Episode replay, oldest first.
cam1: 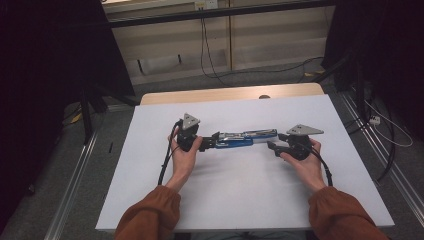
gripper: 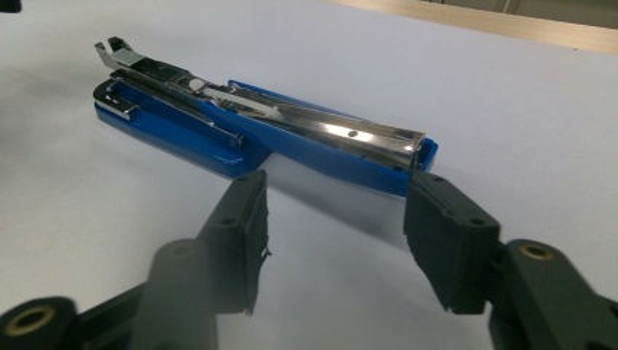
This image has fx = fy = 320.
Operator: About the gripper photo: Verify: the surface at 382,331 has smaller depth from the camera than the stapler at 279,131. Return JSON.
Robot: {"value": true}
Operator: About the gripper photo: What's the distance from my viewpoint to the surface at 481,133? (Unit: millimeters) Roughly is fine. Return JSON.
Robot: {"value_mm": 177}
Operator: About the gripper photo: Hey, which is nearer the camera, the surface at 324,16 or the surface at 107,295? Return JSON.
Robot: {"value": "surface at 107,295"}
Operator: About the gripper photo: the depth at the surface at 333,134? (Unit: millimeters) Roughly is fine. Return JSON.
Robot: {"value_mm": 130}
